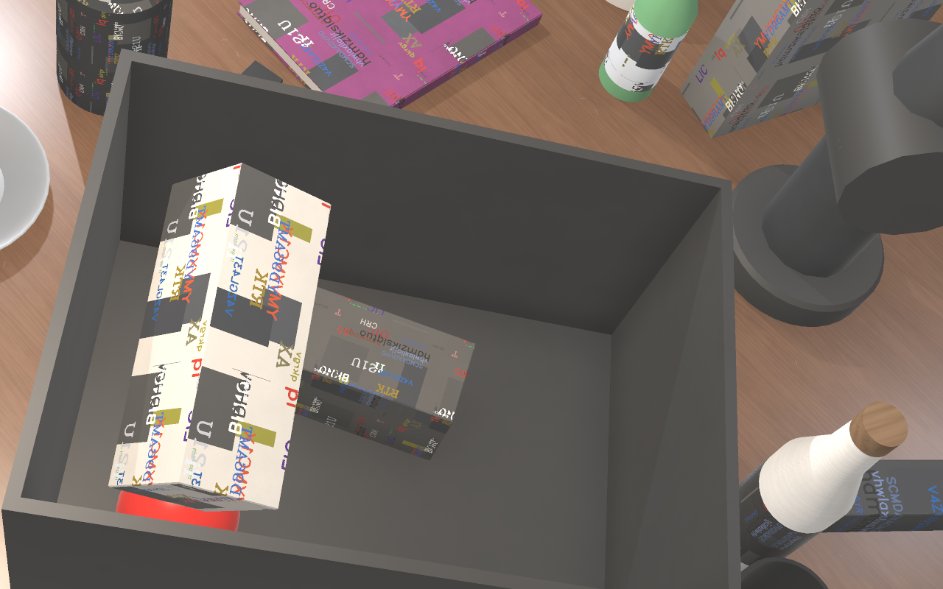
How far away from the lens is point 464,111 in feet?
3.84

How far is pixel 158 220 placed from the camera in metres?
1.00

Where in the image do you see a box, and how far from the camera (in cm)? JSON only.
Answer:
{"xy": [222, 343], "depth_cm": 80.8}

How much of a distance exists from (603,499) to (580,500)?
0.73 inches

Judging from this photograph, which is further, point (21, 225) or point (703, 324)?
point (21, 225)

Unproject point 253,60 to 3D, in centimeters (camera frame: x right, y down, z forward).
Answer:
(-17.9, -19.2, 114.2)

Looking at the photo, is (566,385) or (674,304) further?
(566,385)

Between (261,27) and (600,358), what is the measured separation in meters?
0.39

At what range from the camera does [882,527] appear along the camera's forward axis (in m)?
1.07

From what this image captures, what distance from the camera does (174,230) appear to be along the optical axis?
0.86 meters

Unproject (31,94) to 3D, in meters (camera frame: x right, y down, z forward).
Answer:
(-0.340, -0.155, 1.074)

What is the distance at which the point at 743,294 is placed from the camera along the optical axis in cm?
114.5

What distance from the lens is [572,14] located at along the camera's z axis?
125.5cm

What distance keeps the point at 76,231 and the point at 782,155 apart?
2.235 feet

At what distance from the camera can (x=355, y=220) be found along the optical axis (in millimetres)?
982

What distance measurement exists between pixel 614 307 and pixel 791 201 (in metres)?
0.17

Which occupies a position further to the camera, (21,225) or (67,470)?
(21,225)

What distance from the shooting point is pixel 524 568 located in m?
0.99
